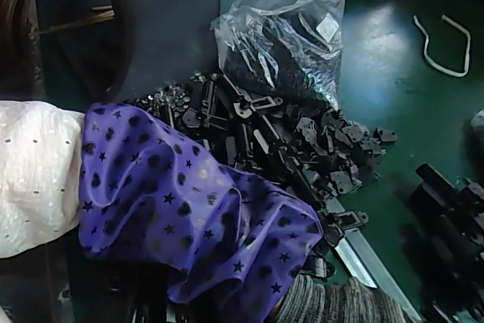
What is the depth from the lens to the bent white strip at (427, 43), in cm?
60.0
